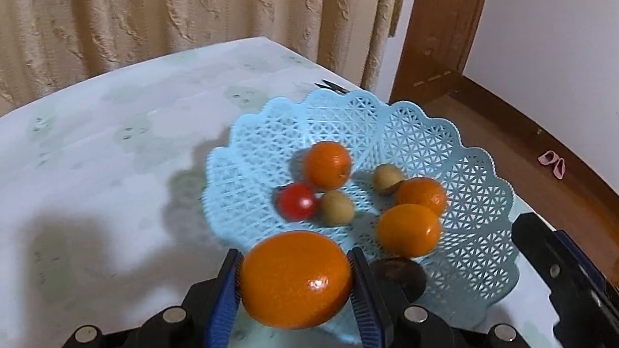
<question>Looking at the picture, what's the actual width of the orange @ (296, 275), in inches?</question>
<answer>1.5 in</answer>
